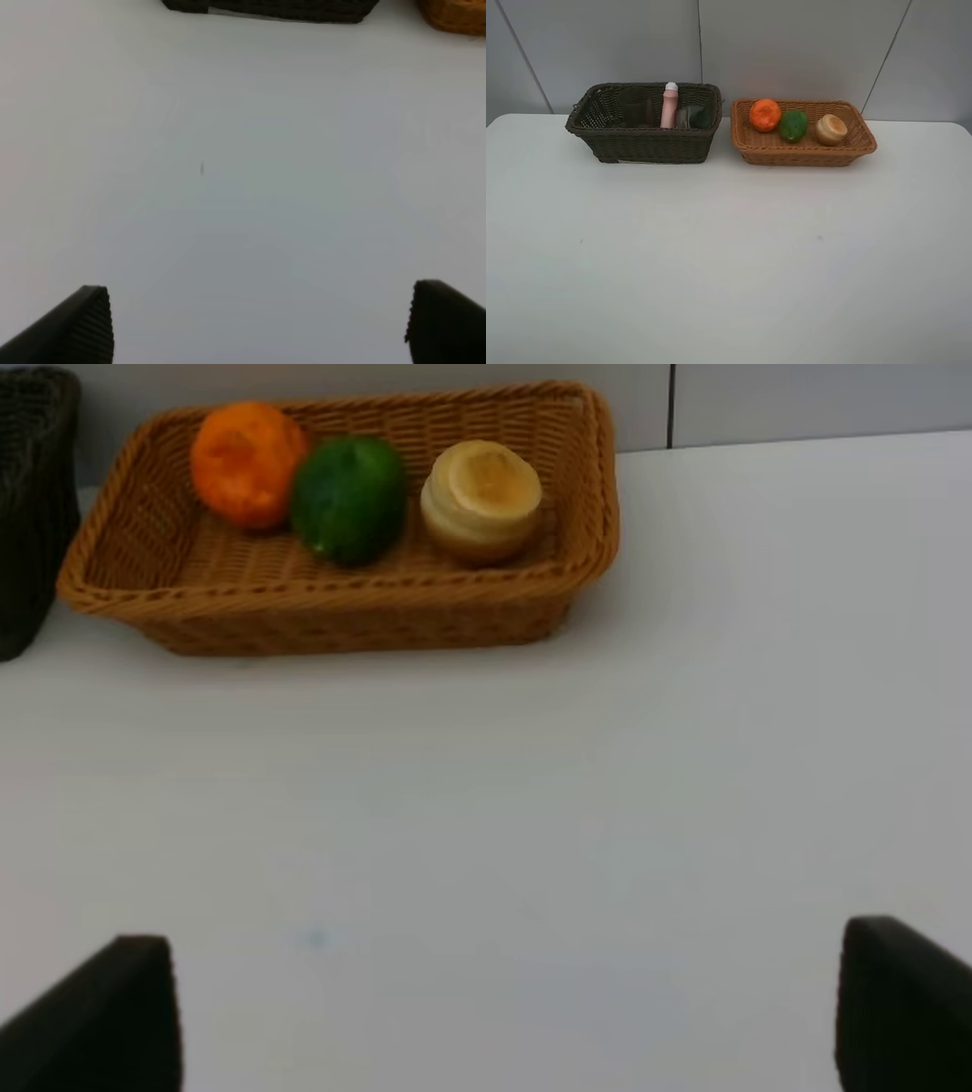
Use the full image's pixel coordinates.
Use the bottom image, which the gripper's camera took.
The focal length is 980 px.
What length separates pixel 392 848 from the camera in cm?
46.4

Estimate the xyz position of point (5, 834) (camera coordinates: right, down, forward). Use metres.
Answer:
(-0.239, 0.053, 0.494)

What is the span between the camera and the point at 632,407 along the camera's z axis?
25.35 inches

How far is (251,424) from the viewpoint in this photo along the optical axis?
23.03 inches

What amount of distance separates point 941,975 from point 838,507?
0.557m

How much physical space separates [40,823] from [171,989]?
423mm

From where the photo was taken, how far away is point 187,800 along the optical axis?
498mm

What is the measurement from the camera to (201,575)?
0.605 meters

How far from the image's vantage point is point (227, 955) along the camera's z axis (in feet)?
1.422

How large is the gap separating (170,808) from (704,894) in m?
0.263

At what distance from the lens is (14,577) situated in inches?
21.63

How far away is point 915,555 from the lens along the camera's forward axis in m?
0.568

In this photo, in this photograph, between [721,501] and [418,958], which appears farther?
[721,501]

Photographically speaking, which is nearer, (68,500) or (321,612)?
(321,612)

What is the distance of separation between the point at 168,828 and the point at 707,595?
318mm

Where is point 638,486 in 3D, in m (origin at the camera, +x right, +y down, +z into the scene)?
(0.099, -0.157, 0.644)

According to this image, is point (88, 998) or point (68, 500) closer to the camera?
point (88, 998)
